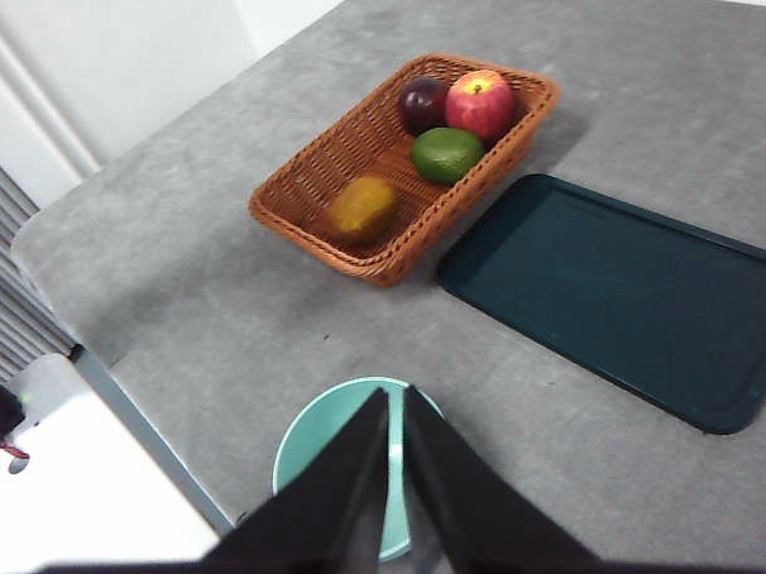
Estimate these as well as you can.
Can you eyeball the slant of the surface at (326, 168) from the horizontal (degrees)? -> About 73°
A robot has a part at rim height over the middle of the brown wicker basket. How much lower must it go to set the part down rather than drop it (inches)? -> About 2.1 inches
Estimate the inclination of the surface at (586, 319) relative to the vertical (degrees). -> About 89°
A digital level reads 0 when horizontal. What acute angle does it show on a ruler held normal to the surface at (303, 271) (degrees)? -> About 90°
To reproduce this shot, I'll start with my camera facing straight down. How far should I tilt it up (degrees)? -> About 41°
